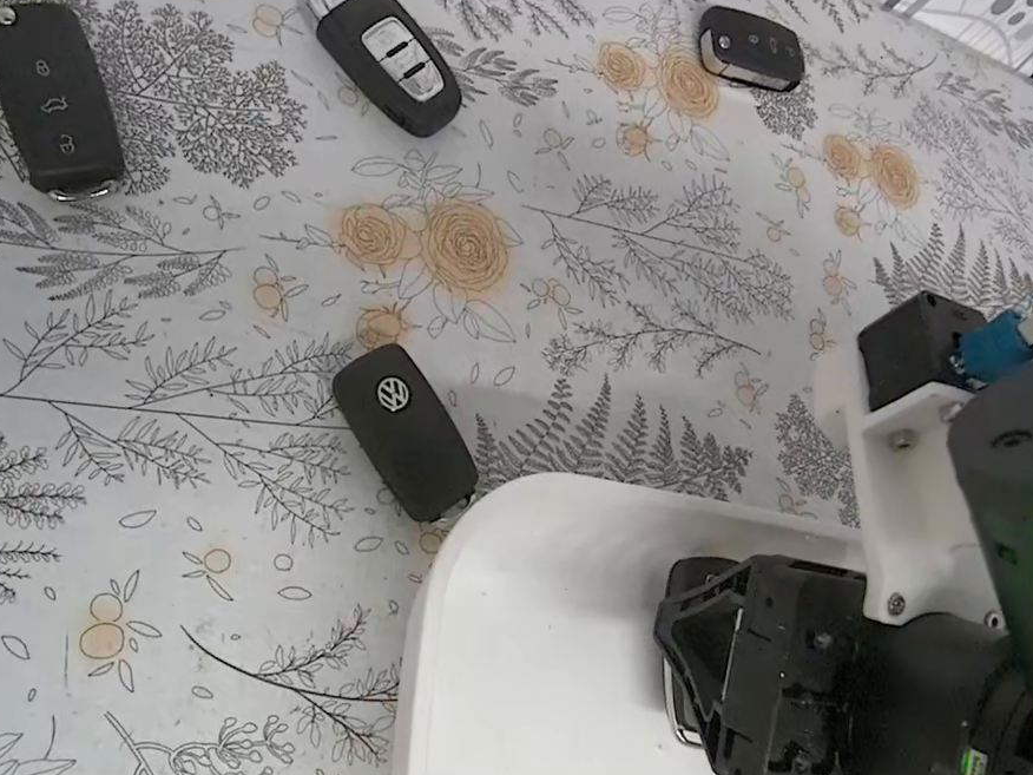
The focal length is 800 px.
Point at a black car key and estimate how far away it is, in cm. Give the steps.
Pixel: (33, 34)
Opposite edges: (5, 115), (102, 83)
Size in pixels = sqrt((102 - 5)^2 + (115 - 83)^2) = 102 px
Physical size: about 3.4 cm
Distance from the camera = focal length * physical size / size in pixels = 800 * 3.4 / 102 = 26.7 cm
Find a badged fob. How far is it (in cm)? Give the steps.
Pixel: (394, 413)
Opposite edges: (368, 456), (444, 409)
Size in pixels = sqrt((444 - 368)^2 + (456 - 409)^2) = 89 px
Physical size: about 3.4 cm
Distance from the camera = focal length * physical size / size in pixels = 800 * 3.4 / 89 = 30.6 cm
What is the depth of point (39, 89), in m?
0.278
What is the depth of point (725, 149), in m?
0.431
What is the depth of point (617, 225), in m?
0.388
